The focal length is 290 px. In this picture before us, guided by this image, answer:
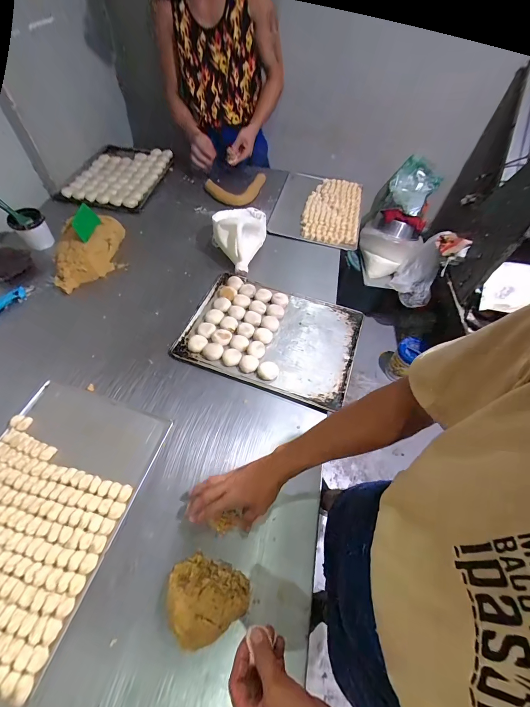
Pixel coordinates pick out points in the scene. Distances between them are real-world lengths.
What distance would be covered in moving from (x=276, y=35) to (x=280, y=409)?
1401 mm

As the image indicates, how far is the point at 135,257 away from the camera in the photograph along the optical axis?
1.010m

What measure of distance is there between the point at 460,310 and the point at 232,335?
1.173 meters

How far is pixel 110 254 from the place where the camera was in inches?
39.03

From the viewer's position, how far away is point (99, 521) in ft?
1.854

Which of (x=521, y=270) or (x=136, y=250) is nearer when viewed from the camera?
(x=136, y=250)

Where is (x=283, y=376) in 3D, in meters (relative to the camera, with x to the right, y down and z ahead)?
(0.049, 0.061, 0.761)

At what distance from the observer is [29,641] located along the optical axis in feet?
1.537

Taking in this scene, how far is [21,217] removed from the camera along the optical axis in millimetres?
945

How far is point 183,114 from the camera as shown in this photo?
1277 mm

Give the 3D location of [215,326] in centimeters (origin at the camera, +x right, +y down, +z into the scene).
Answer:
(-14.1, -7.7, 82.9)

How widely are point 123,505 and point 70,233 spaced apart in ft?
2.752

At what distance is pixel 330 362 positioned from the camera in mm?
794

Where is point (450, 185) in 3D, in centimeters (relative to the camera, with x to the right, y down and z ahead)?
(98.6, -89.3, 155.7)

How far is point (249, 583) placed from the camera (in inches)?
20.71

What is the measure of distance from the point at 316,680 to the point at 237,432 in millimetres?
1110

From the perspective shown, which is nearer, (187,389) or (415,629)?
(415,629)

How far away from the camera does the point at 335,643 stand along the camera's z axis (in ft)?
2.130

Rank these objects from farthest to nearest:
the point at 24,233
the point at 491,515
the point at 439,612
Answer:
the point at 24,233 → the point at 439,612 → the point at 491,515

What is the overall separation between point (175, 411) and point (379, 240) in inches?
60.20

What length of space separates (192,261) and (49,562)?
85.2 cm

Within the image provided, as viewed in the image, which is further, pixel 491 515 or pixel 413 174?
pixel 413 174

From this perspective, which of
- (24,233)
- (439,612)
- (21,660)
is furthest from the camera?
(24,233)
